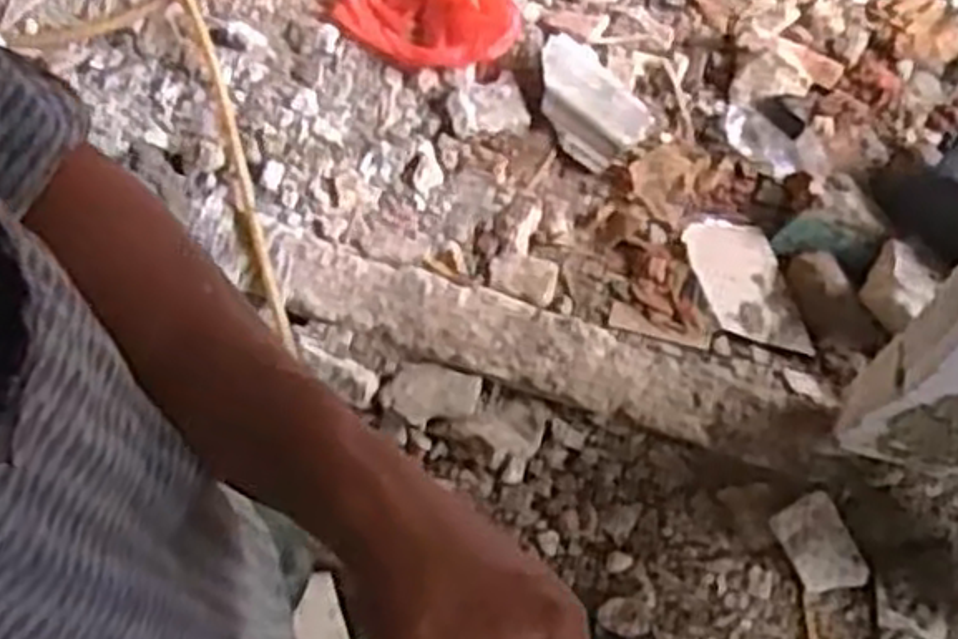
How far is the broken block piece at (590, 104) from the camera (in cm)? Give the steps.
Opposite edges: (544, 43), (642, 144)
Actual size: about 20.0 cm
Apparent size = sqrt((642 - 544)^2 + (144 - 43)^2) = 141 px
Focal length: about 1150 px
Distance = focal length * actual size / apparent size = 1150 * 20.0 / 141 = 163.1 cm
